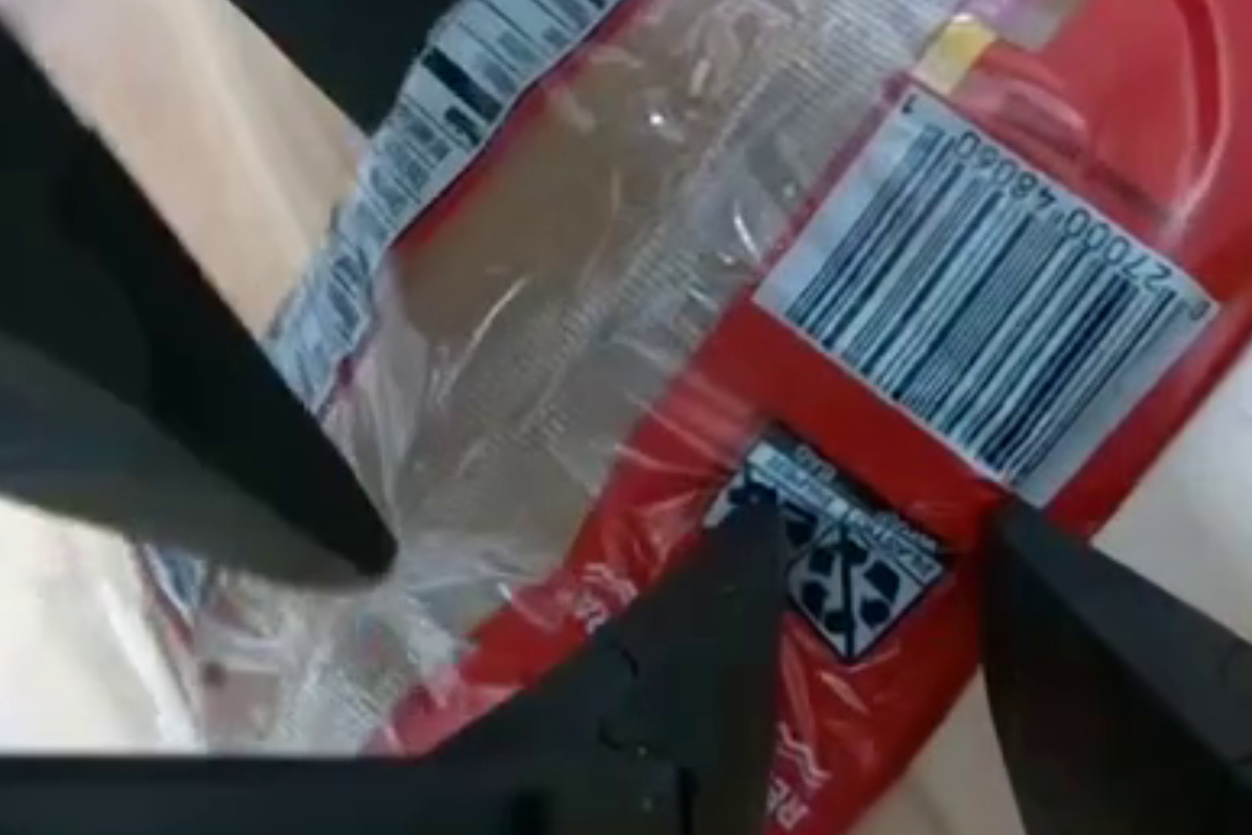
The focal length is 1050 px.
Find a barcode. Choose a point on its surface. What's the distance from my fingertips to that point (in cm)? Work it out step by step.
Where the fingertips would meet: at (881, 555), depth: about 10.9 cm
Barcode: at (968, 286), depth: about 10.3 cm
Forward = object depth - fingertip depth = 10.3 - 10.9 = -0.6 cm
Right of the fingertips: about 0.8 cm
Down from the fingertips: about -2.7 cm
Total distance = sqrt(forward^2 + right^2 + down^2) = sqrt((-0.6)^2 + 0.8^2 + (-2.7)^2) = 2.9 cm
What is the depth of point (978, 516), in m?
0.10
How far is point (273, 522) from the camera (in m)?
0.09
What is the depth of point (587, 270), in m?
0.11
